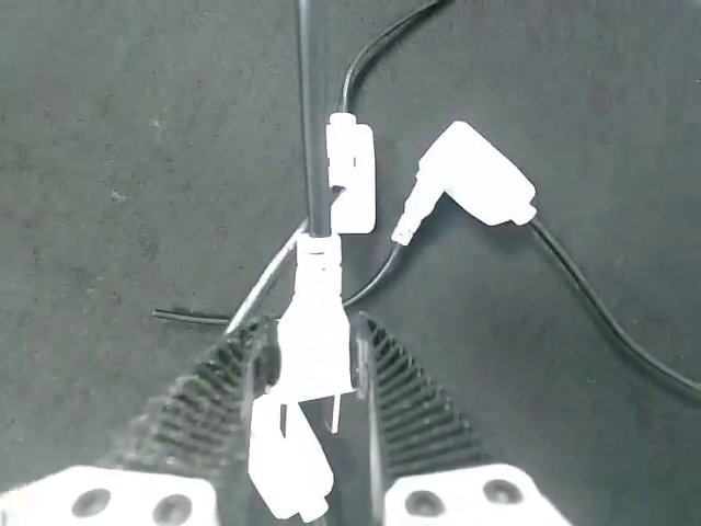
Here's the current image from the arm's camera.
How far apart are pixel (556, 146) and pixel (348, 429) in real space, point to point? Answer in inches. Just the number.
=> 6.6
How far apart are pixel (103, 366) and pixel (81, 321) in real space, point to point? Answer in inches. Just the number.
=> 0.9
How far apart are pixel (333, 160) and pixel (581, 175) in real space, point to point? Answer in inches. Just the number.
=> 4.7
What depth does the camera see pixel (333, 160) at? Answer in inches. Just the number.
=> 8.7
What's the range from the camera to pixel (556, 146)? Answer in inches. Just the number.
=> 9.5
